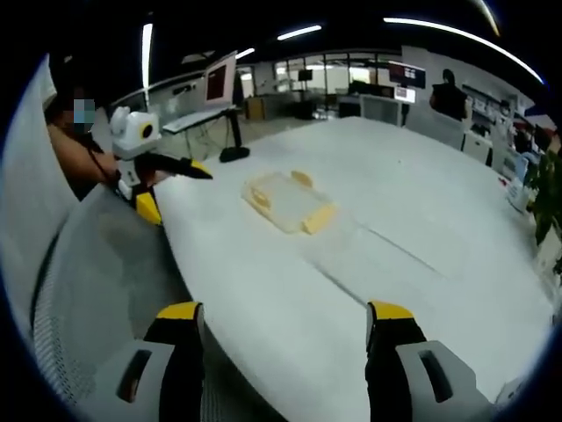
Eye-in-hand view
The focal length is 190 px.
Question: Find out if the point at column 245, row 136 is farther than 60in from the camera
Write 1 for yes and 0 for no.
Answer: 1

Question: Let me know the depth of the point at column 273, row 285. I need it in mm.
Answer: Around 219mm.

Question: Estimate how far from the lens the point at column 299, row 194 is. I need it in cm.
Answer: Around 36.1cm.

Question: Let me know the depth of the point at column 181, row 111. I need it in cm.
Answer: Around 427.9cm.

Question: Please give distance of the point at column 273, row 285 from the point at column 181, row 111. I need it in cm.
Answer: Around 599.0cm.

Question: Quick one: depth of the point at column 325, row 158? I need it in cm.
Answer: Around 49.3cm.

